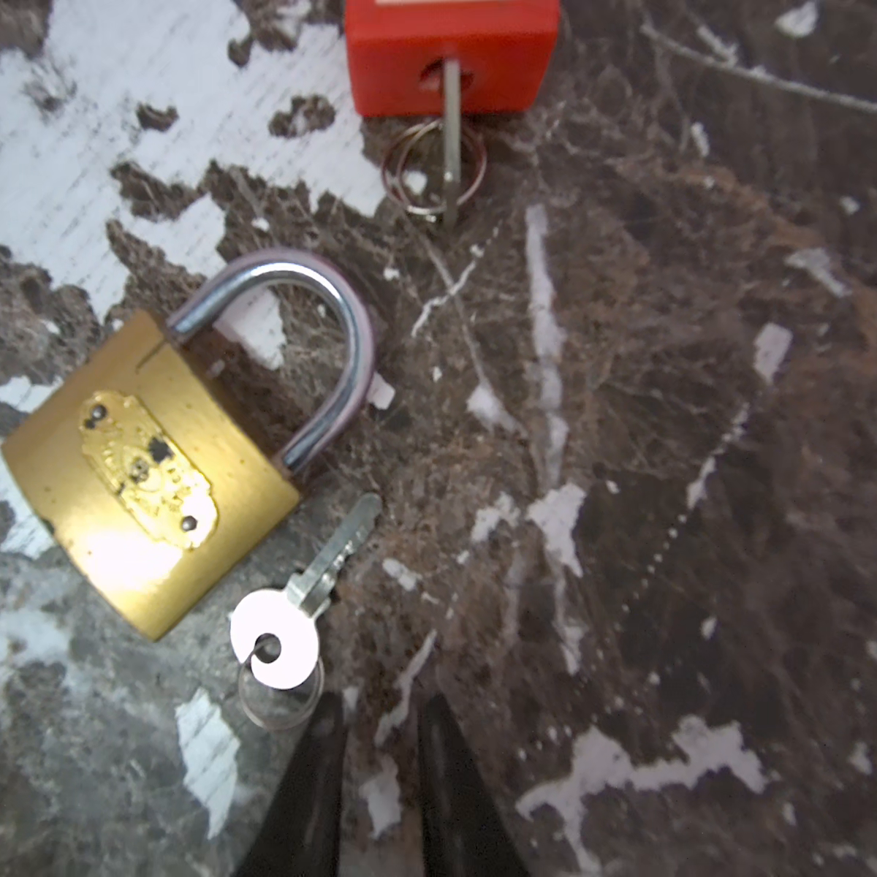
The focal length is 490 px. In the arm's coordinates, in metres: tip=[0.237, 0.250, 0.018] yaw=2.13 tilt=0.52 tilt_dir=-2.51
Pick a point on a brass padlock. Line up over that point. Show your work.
Brass padlock: pixel (142, 470)
Where the gripper would land: (374, 695)
Error right in the image ≈ -0.042 m
Error up in the image ≈ 0.045 m
Image right, in the arm's axes = (cos(yaw), sin(yaw)) = (cos(2.13), sin(2.13)) = (-0.531, 0.848)
Image up, in the arm's axes = (-sin(yaw), cos(yaw)) = (-0.848, -0.531)
Move = error right * image right + error up * image up = -0.042 * (-0.531, 0.848) + 0.045 * (-0.848, -0.531) = (-0.016, -0.060) m
Target = tip + move = (0.237, 0.250) + (-0.016, -0.060) = (0.221, 0.190) m
Length of the move = sqrt((-0.016)^2 + (-0.060)^2) = 0.062 m
Lined up to begin with (within 0.02 m)? 0.062 >= 0.02, so no
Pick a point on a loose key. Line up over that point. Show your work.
Loose key: pixel (296, 607)
Where the gripper would land: (374, 695)
Error right in the image ≈ -0.016 m
Error up in the image ≈ 0.017 m
Image right, in the arm's axes = (cos(yaw), sin(yaw)) = (cos(2.13), sin(2.13)) = (-0.531, 0.848)
Image up, in the arm's axes = (-sin(yaw), cos(yaw)) = (-0.848, -0.531)
Move = error right * image right + error up * image up = -0.016 * (-0.531, 0.848) + 0.017 * (-0.848, -0.531) = (-0.006, -0.023) m
Target = tip + move = (0.237, 0.250) + (-0.006, -0.023) = (0.231, 0.227) m
Length of the move = sqrt((-0.006)^2 + (-0.023)^2) = 0.024 m
Lined up to begin with (within 0.02 m)? 0.024 >= 0.02, so no
